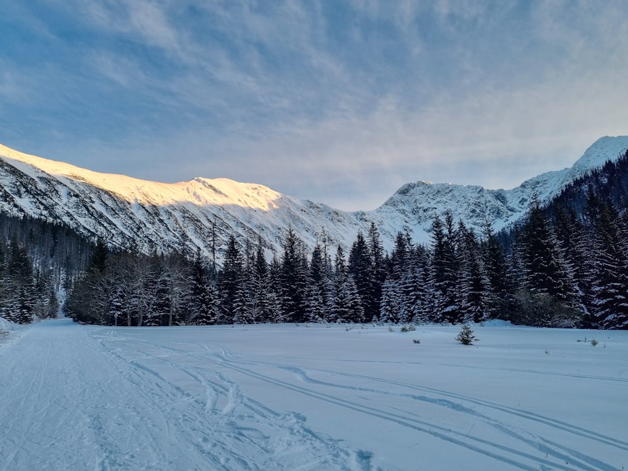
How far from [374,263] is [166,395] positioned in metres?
44.3

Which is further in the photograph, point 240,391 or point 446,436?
point 240,391

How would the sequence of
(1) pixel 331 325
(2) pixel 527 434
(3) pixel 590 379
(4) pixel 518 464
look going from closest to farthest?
1. (4) pixel 518 464
2. (2) pixel 527 434
3. (3) pixel 590 379
4. (1) pixel 331 325

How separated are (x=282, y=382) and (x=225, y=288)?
39.2 metres

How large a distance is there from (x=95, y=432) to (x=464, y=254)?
37.0 m

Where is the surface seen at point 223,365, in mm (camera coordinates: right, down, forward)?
(-2730, 3944, 10180)

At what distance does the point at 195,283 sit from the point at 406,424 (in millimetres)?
42362

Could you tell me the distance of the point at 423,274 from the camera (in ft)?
130

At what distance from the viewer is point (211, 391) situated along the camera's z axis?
23.8 ft

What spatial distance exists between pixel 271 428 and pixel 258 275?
1590 inches

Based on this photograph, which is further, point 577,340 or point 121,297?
point 121,297

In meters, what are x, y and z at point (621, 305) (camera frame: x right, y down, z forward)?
(22.92, 5.25, 24.99)

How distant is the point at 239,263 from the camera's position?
46.7m

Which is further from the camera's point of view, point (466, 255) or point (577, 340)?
point (466, 255)

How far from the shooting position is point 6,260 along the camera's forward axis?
73.3 metres

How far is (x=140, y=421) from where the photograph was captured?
18.1 feet

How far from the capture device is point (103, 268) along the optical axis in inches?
2018

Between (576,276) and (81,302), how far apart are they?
6257 centimetres

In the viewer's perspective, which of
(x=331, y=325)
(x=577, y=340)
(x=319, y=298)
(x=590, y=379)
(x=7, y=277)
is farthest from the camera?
(x=7, y=277)

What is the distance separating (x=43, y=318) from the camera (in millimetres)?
78389

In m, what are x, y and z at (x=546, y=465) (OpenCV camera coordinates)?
(2.41, 2.40, 3.49)

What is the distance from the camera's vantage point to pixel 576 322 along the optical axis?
81.7ft

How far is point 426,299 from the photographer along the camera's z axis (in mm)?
38511
